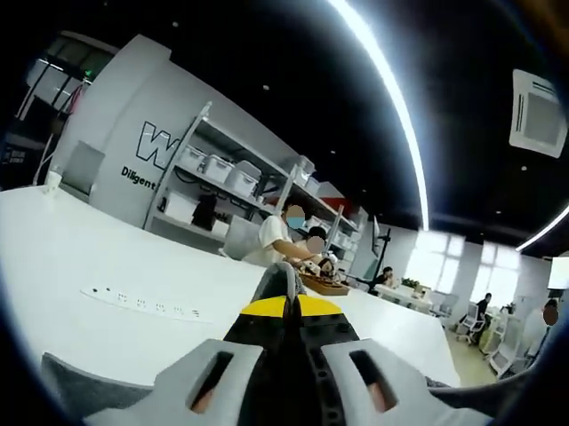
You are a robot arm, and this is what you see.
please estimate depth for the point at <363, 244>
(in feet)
17.2ft

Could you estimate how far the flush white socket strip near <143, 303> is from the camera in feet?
0.8ft

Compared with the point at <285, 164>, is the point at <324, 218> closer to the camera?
nope

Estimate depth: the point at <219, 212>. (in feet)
8.7ft

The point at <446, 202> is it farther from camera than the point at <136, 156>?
yep

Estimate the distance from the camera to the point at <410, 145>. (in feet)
6.2ft

